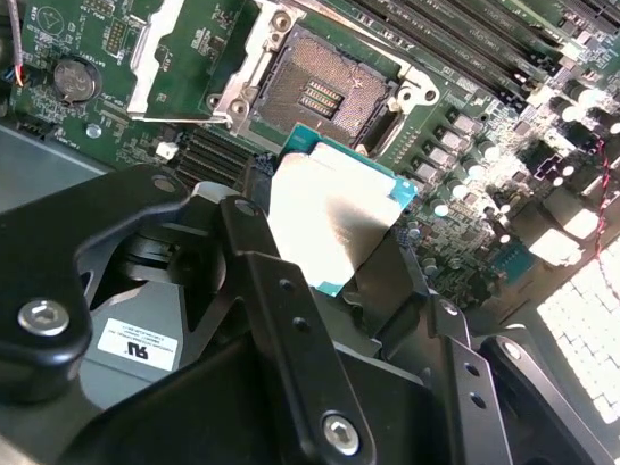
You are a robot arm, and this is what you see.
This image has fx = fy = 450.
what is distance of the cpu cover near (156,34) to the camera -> 16.3 cm, roughly.
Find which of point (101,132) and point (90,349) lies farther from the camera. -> Point (101,132) is the more distant one.
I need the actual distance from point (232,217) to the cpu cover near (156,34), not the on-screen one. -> I'd say 9.7 cm.
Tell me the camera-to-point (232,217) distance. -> It's 10.6 cm away.
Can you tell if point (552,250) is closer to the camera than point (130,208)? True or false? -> false
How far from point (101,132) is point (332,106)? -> Just about 12.6 cm.
